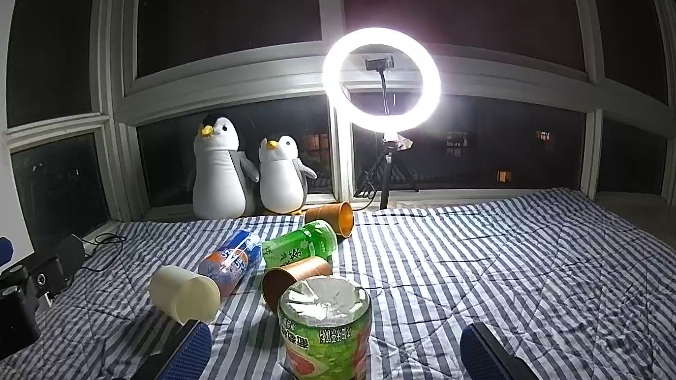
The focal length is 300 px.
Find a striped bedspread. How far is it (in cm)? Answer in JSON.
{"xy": [577, 293], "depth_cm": 36.5}
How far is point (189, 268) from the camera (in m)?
0.55
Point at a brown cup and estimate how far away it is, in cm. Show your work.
Location: (277, 279)
Edge pixels: (263, 298), (321, 257)
Size in the image = √((321 − 263)² + (298 − 257)²) = 71 px
True size ≈ 10.0 cm
Depth = focal length × true size ÷ size in the image = 300 × 10.0 ÷ 71 = 42.3 cm
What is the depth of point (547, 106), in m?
0.76
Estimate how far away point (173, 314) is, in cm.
35.5
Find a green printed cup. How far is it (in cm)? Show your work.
Location: (323, 312)
Edge pixels: (283, 336), (368, 336)
Size in the image = 368 − 283 = 85 px
True size ≈ 7.5 cm
Depth = focal length × true size ÷ size in the image = 300 × 7.5 ÷ 85 = 26.5 cm
